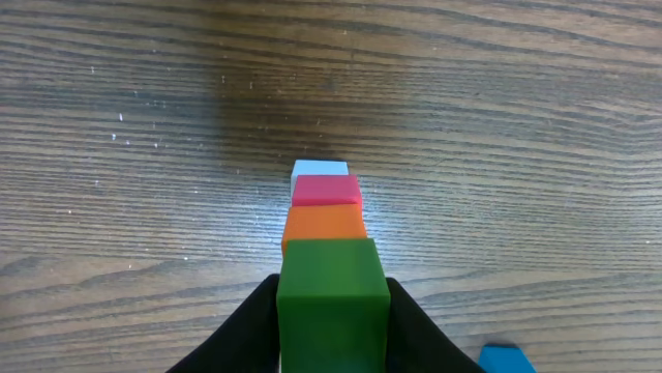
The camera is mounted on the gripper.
- Assuming identical actual sizes, which would cover fewer pixels: the red cube at pixel (328, 189) or the blue cube at pixel (507, 359)? Return JSON.
- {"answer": "the blue cube"}
- To place a cup beside the blue cube at pixel (507, 359) on the side away from the red cube at pixel (328, 189), should it go left or right of the blue cube at pixel (507, 359) in the image? Return JSON.
- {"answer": "right"}
- Suppose a camera move to centre the blue cube at pixel (507, 359) is too small. Which side of centre will the blue cube at pixel (507, 359) still be on, right or left? Return JSON.
- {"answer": "right"}
- Moving the blue cube at pixel (507, 359) and the orange cube at pixel (323, 222) only sideways so that one eclipses the other as seen from the camera, which does the eclipsing, the orange cube at pixel (323, 222) or the blue cube at pixel (507, 359)? Return JSON.
- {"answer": "the orange cube"}
